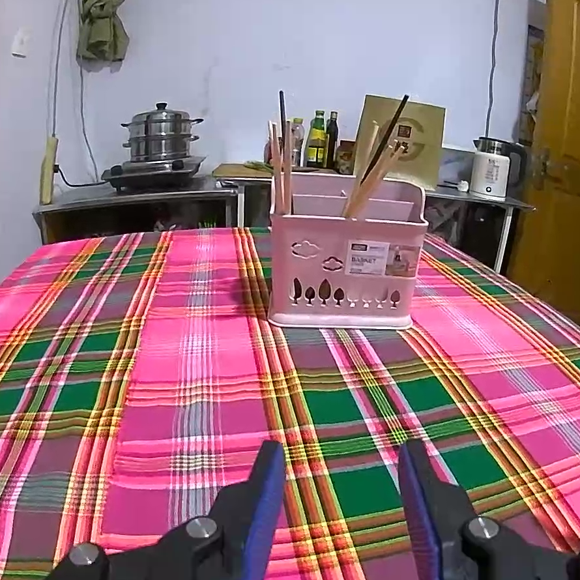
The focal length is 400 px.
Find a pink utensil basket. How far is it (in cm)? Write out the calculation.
Location: (339, 272)
Opposite edges: (272, 249), (419, 253)
Size in pixels = sqrt((419 - 272)**2 + (253 - 249)**2) = 147 px
Actual size ~ 13.6 cm
Distance from the camera = focal length * actual size / size in pixels = 400 * 13.6 / 147 = 37.0 cm
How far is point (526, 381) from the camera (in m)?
0.335
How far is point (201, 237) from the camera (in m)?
0.634
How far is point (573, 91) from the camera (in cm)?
121.0
